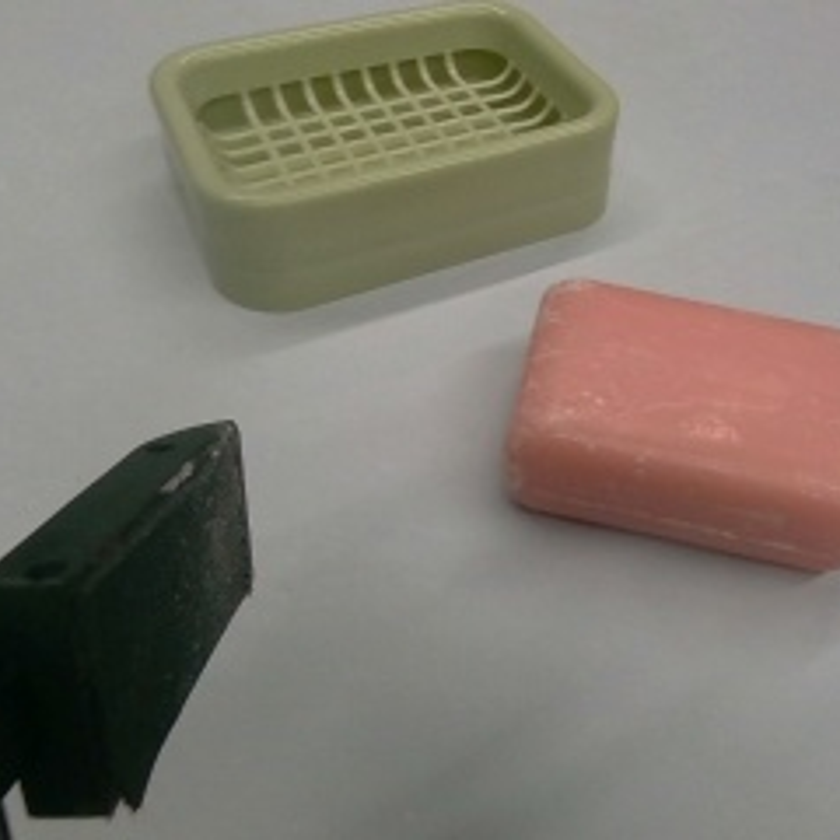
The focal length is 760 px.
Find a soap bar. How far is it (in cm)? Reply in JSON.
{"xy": [694, 421], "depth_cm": 15.0}
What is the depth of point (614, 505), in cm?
15.4
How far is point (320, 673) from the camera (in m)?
0.145
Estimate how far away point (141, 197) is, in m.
0.230
